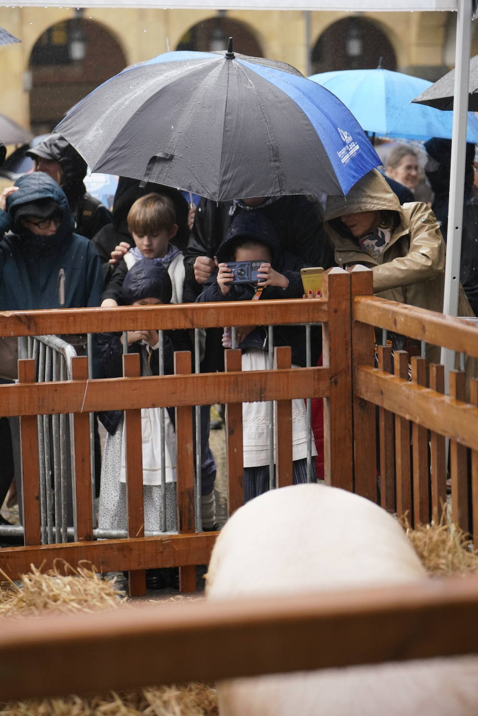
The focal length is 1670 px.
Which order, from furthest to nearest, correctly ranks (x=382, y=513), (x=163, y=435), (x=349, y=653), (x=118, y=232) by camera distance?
(x=118, y=232) > (x=163, y=435) > (x=382, y=513) > (x=349, y=653)

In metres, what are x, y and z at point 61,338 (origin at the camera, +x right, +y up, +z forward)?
(-0.80, 0.09, 7.56)

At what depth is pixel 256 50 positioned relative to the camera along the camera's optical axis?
958 inches

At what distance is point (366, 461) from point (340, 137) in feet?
6.95

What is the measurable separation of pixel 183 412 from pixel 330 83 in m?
6.82

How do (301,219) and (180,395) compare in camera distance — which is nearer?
(180,395)

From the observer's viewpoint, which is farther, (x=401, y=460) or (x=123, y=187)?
(x=123, y=187)

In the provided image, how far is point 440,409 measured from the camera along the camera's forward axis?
16.0 feet

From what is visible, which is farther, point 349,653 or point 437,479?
point 437,479

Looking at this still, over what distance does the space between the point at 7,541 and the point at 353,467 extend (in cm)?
260

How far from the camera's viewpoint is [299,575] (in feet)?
10.8

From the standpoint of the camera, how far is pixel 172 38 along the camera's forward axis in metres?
20.9

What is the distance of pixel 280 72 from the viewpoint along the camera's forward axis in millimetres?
8266

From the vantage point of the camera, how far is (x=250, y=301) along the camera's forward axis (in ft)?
19.6

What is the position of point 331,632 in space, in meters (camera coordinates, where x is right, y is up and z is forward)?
(0.10, -0.30, 1.82)

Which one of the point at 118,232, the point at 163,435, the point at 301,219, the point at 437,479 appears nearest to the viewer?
the point at 437,479

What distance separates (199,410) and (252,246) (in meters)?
1.58

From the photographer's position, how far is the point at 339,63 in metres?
24.1

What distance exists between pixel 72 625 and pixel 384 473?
160 inches

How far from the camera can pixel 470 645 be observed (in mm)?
1866

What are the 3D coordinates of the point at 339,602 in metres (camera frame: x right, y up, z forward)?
(0.11, -0.27, 1.82)

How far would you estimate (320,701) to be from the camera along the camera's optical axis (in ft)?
9.15

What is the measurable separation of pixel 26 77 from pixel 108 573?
24378mm
